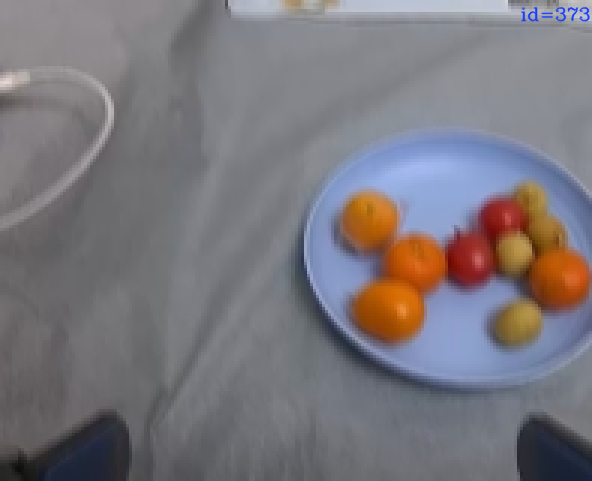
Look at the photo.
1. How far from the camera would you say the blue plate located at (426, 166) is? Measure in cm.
approx. 41.2 cm
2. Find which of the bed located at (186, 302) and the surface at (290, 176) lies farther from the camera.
the surface at (290, 176)
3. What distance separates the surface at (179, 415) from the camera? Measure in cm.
approx. 32.4 cm
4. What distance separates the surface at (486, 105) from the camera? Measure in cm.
approx. 46.5 cm
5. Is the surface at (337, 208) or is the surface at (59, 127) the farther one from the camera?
the surface at (337, 208)
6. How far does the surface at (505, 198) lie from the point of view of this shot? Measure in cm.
approx. 36.6 cm
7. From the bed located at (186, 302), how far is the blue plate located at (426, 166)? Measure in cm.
approx. 19.0 cm
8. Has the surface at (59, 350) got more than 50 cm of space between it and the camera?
nope
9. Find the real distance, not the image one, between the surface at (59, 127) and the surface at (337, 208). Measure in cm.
approx. 18.3 cm
